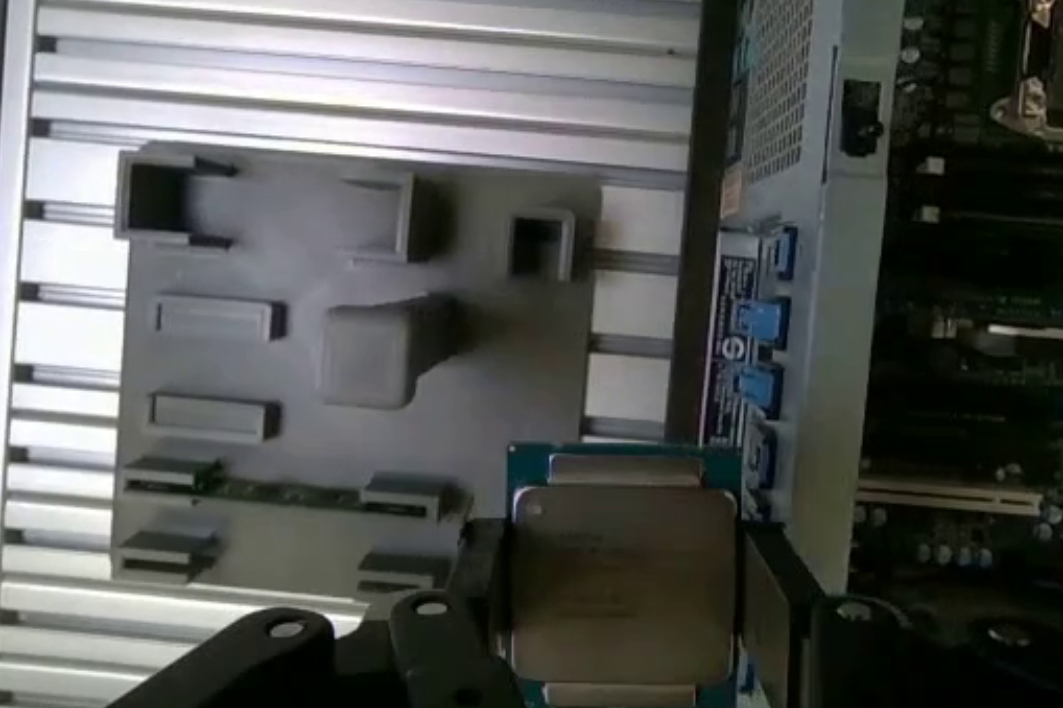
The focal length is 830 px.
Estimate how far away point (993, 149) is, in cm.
35.9
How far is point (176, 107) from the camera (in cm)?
39.0
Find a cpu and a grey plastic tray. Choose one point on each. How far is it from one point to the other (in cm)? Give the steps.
Cpu: pixel (619, 592), depth ≈ 15.7 cm
Grey plastic tray: pixel (349, 393), depth ≈ 24.7 cm
Difference in the image plane ≈ 7.9 cm
Depth difference = 24.7 - 15.7 = 9.0 cm
Straight-line distance = sqrt(difference in the image plane^2 + depth difference^2) = sqrt(7.9^2 + 9.0^2) = 12.0 cm
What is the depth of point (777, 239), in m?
0.249
